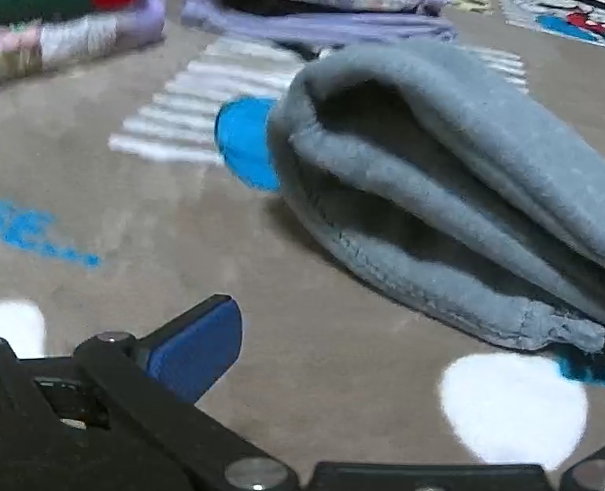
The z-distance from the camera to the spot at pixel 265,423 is 23 centimetres.
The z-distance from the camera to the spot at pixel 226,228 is 31 centimetres.
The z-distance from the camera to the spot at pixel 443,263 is 27 centimetres.
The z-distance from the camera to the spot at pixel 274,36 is 53 centimetres.
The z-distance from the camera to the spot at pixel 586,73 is 57 centimetres.
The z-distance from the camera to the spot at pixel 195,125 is 39 centimetres.
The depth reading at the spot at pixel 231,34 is 53 centimetres.
